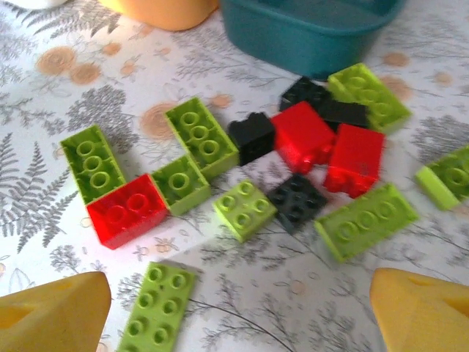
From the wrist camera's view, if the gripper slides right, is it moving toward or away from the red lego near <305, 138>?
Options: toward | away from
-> toward
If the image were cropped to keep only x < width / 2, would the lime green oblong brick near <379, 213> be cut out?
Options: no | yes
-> yes
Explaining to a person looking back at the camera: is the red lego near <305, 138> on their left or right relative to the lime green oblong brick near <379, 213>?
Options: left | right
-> right
